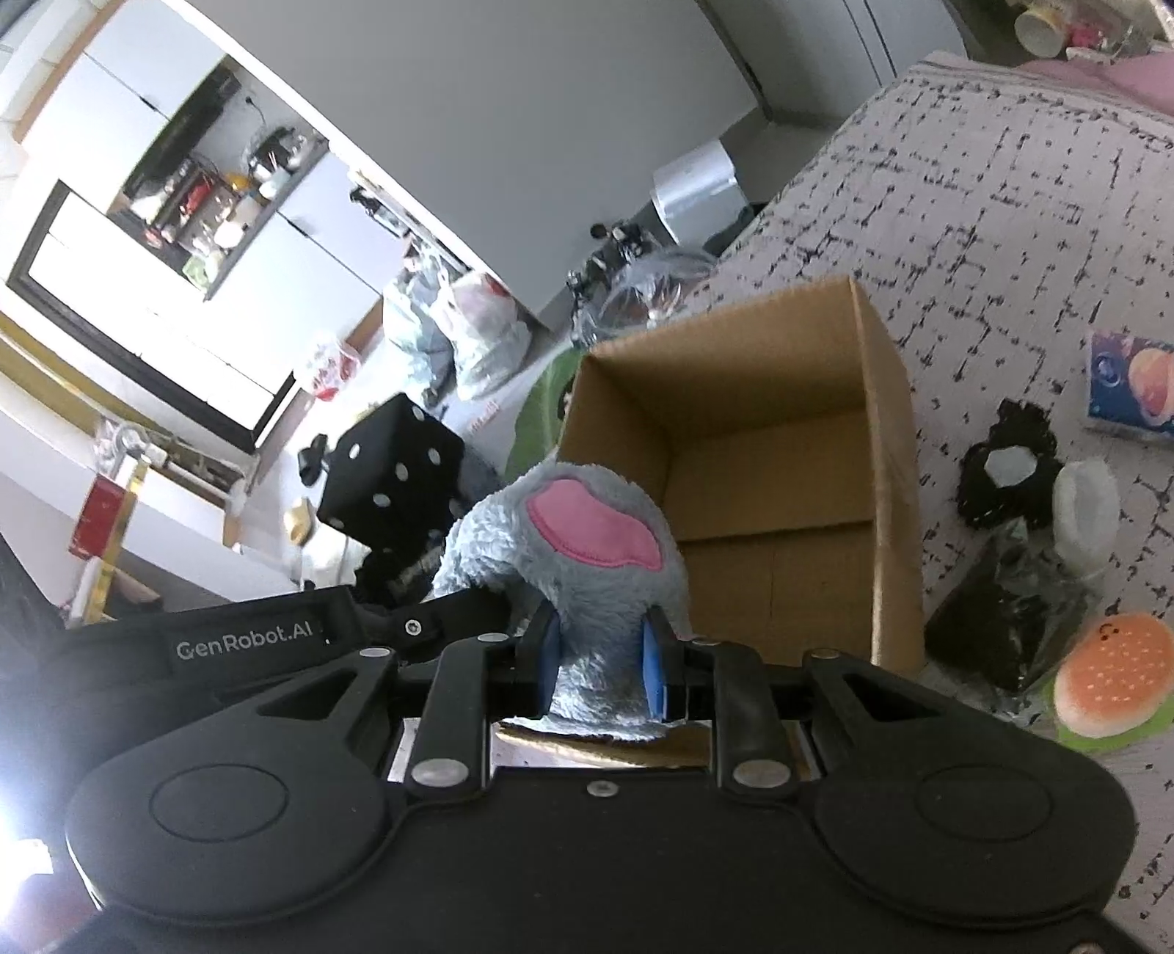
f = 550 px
length the pink-lined ear near (588,529) please
Tell me briefly.
Roughly 4.0 centimetres.
Estimate the distance from the camera to the dark bag near (1006,624). Tell me briefly.
Around 17.2 centimetres.
Tell me the distance between the pink-lined ear near (588,529) and the box near (778,478). Tell me briefly.
That's roughly 17.5 centimetres.
How far from the camera would you say the box near (778,478) is? Tell me briefly.
It's 28.8 centimetres away.
